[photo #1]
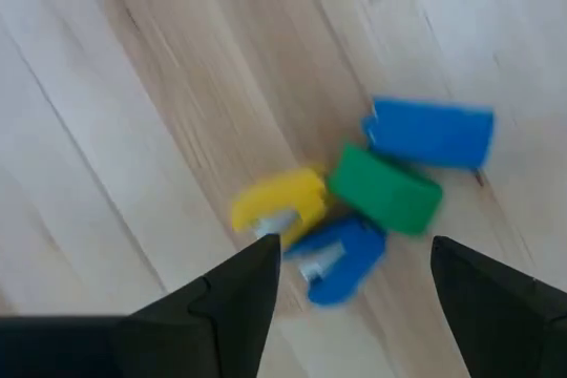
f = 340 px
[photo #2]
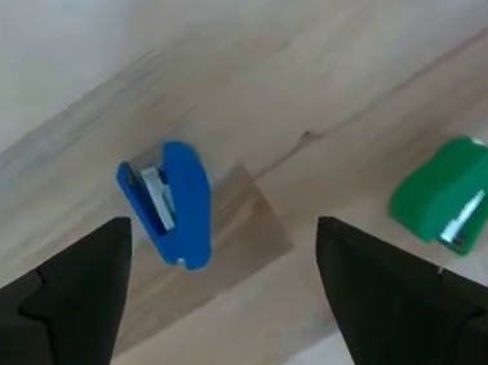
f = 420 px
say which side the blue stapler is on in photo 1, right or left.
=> right
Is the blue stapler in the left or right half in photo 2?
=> left
